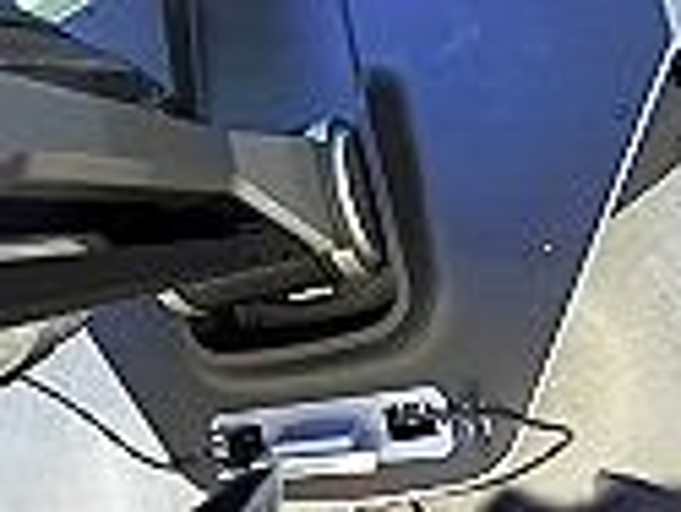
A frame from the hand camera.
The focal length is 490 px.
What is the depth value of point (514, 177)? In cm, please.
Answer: 35.4 cm or so.
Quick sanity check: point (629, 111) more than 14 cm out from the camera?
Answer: yes
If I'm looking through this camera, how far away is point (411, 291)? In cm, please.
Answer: 37.5 cm.
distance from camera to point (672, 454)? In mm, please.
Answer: Point (672, 454) sits about 582 mm away.
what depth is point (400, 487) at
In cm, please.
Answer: Approximately 38.7 cm.
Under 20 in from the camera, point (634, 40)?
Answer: yes
